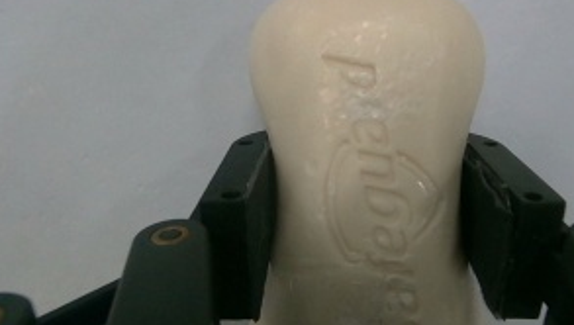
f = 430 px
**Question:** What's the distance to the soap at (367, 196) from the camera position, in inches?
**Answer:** The camera is 2.8in from the soap at (367, 196).

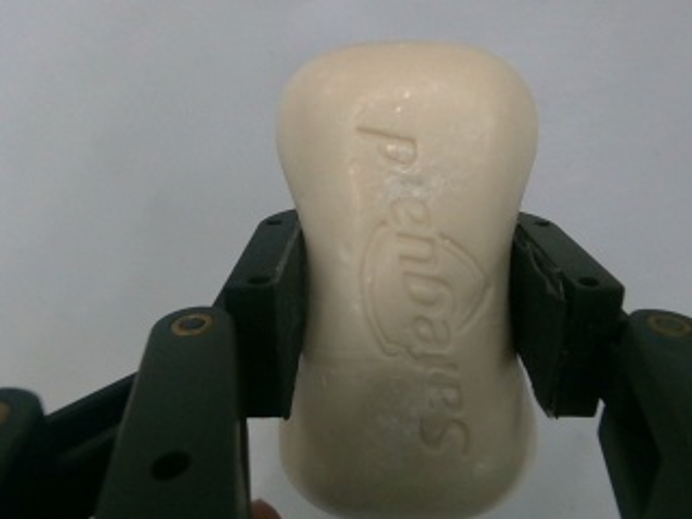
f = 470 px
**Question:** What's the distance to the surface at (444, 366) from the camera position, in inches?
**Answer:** The camera is 2.9in from the surface at (444, 366).

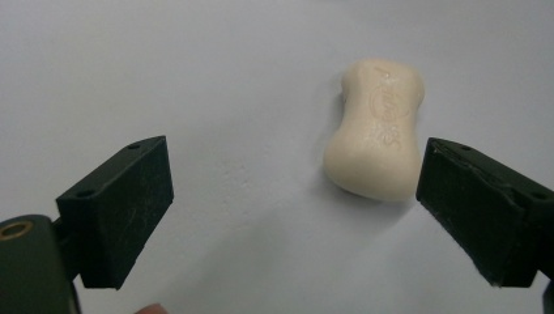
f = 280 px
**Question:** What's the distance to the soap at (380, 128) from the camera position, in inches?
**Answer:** The camera is 5.8in from the soap at (380, 128).

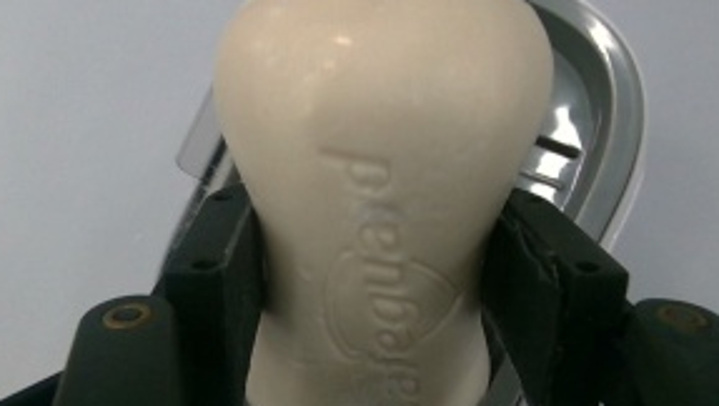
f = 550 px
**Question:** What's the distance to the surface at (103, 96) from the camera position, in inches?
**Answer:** The camera is 7.4in from the surface at (103, 96).

